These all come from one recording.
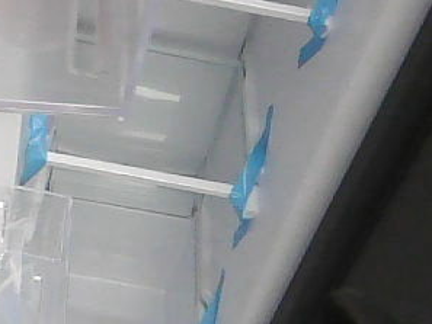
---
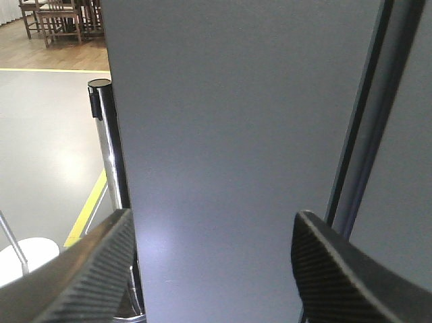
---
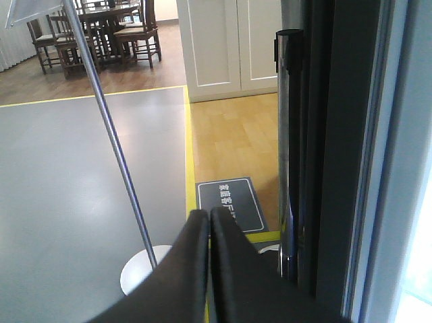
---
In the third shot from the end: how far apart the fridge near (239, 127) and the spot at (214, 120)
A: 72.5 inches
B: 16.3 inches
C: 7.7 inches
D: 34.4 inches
C
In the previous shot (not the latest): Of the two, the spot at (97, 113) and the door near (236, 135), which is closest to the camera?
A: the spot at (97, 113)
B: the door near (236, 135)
B
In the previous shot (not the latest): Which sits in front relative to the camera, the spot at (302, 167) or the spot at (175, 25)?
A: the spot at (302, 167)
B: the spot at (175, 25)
B
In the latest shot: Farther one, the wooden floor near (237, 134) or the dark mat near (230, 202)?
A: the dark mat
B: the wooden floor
B
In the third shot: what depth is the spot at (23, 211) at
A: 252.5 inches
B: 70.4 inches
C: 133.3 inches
B
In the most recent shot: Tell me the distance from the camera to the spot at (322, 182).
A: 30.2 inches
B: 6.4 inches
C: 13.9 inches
C
